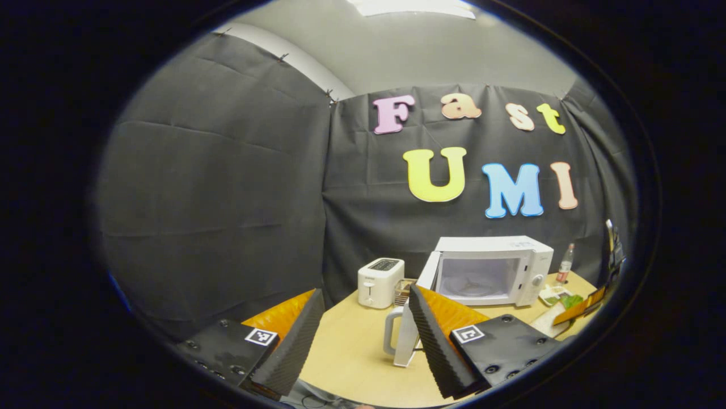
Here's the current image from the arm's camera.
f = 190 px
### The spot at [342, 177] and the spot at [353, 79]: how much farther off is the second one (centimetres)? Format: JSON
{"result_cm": 101.2}

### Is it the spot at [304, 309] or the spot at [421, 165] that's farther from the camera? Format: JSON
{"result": "spot at [421, 165]"}

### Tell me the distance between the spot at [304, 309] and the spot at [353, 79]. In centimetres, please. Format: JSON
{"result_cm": 309.2}

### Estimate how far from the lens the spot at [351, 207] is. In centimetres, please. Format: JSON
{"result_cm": 107.3}

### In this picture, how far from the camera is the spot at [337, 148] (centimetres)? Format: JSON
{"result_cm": 118.5}

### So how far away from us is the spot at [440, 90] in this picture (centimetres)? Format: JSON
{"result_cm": 95.9}

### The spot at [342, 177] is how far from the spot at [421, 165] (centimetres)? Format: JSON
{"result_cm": 49.0}

